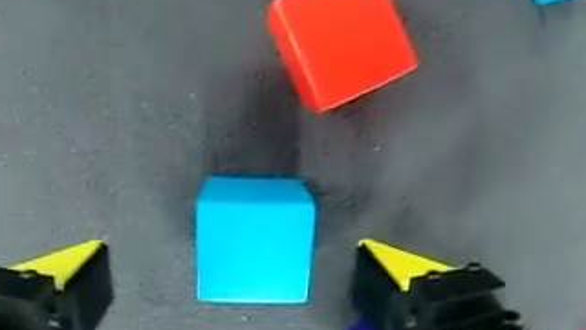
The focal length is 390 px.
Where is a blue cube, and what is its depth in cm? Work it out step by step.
Pixel: (257, 222)
Endpoints: (195, 239), (313, 242)
Size in the image = √((313 - 195)² + (242 - 239)²) = 118 px
Real size ≈ 2.9 cm
Depth = focal length · real size / size in the image = 390 · 2.9 / 118 = 9.6 cm
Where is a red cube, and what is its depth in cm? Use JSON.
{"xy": [337, 30], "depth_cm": 9.0}
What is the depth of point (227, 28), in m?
0.120
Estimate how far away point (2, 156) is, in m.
0.123
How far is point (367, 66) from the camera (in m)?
0.090
